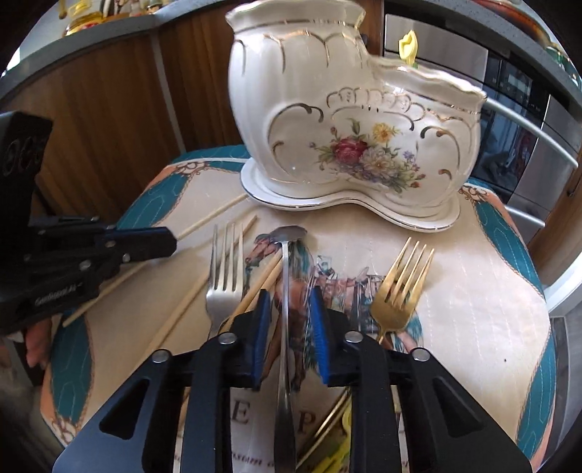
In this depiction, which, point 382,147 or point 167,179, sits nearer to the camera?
point 382,147

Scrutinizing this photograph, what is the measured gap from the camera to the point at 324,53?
0.262 ft

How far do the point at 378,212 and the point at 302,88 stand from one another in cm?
9.4

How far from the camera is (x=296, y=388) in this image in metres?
0.096

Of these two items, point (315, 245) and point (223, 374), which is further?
point (315, 245)

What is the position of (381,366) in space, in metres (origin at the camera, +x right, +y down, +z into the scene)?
(0.029, 0.041, 0.060)

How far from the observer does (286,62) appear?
0.083 metres

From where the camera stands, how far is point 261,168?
0.154 metres

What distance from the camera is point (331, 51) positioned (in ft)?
0.262

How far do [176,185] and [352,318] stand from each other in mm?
206

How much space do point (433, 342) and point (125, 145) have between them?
1.821 ft

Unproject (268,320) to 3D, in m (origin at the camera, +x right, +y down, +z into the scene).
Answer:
(-0.010, 0.037, 0.099)

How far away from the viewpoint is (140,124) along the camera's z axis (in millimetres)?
360

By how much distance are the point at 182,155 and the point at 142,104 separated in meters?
0.271

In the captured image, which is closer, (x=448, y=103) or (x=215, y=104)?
(x=448, y=103)

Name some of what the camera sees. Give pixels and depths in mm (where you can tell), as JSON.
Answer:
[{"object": "quilted mat", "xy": [473, 291], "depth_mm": 119}, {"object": "holder", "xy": [346, 127], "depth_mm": 108}, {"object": "gold fork", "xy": [400, 287], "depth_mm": 129}, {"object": "silver fork", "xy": [223, 276], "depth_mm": 143}, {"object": "silver spoon", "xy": [286, 276], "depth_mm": 141}, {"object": "yellow-green utensil", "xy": [342, 454]}]

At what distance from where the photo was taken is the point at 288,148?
0.399 ft

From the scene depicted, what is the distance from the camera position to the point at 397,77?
8.4cm
